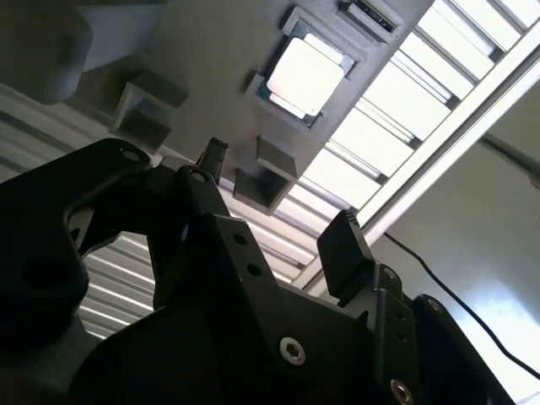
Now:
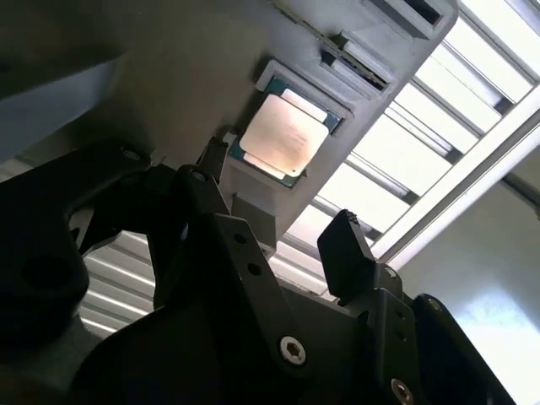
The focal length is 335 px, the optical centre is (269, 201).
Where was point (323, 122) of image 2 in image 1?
[339, 64]
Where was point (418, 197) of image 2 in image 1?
[421, 142]
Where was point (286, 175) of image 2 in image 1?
[306, 115]
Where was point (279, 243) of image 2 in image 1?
[295, 186]
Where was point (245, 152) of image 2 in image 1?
[271, 92]
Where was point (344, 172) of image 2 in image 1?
[356, 116]
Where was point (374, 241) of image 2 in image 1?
[381, 185]
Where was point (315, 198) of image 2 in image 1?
[329, 142]
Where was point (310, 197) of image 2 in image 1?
[325, 138]
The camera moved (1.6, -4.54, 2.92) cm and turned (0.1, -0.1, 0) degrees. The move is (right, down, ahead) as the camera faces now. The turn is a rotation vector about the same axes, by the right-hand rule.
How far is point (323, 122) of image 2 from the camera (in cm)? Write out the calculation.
In image 1: (339, 64)
Lens distortion: small
Corrected for the turn = (339, 64) rotated by (-0.1, 0.1, 0) degrees = (340, 65)
Parallax in y = 65 − 122 = -57 px
Pixels from centre = 65 − 201 = -136 px
Depth = (focal length × move down − pixels from centre × move ahead) ÷ parallax = (335 × (-4.54) − (-136) × 2.92) ÷ (-57) = (-1520.9 − (-397.12)) ÷ (-57) = -1123.78 ÷ (-57) = 19.7 cm
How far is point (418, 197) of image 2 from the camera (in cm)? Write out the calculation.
In image 1: (421, 142)
Lens distortion: small
Corrected for the turn = (421, 142) rotated by (-0.1, 0.1, 0) degrees = (422, 143)
Parallax in y = 143 − 197 = -54 px
Pixels from centre = 143 − 201 = -58 px
Depth = (focal length × move down − pixels from centre × move ahead) ÷ parallax = (335 × (-4.54) − (-58) × 2.92) ÷ (-54) = (-1520.9 − (-169.36)) ÷ (-54) = -1351.54 ÷ (-54) = 25.0 cm
